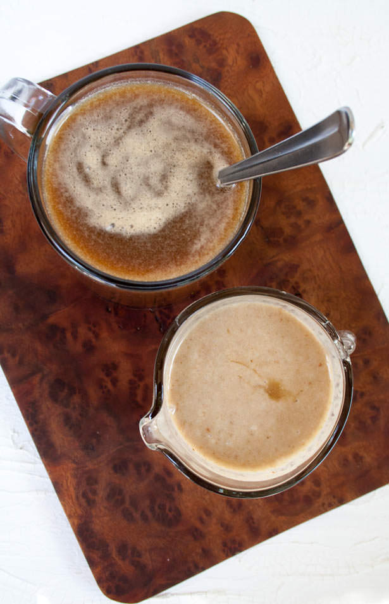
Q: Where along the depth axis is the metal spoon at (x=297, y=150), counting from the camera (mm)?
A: It's about 321 millimetres away.
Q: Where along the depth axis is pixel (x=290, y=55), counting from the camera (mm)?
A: It's about 480 millimetres away.
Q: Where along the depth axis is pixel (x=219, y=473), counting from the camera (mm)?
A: It's about 396 millimetres away.
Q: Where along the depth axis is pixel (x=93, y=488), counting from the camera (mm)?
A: It's about 423 millimetres away.
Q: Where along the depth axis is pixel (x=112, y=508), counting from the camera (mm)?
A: It's about 423 millimetres away.
